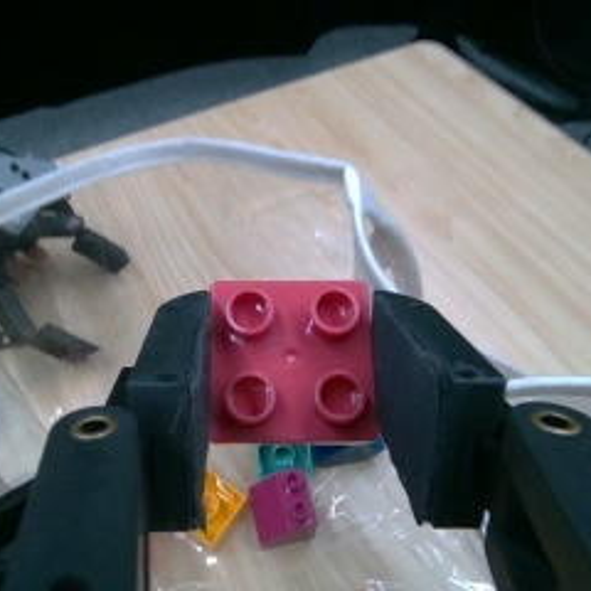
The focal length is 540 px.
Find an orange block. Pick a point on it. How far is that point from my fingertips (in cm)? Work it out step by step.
Where the fingertips would meet: at (287, 336), depth ≈ 11.2 cm
Orange block: at (222, 498), depth ≈ 29.2 cm
Forward = object depth - fingertip depth = 29.2 - 11.2 = 18.0 cm
Right of the fingertips ≈ -2.1 cm
Down from the fingertips ≈ 10.2 cm
Total distance = sqrt(forward^2 + right^2 + down^2) = sqrt(18.0^2 + (-2.1)^2 + 10.2^2) = 20.8 cm
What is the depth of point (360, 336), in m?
0.106
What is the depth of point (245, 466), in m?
0.325
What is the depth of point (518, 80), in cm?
159.1
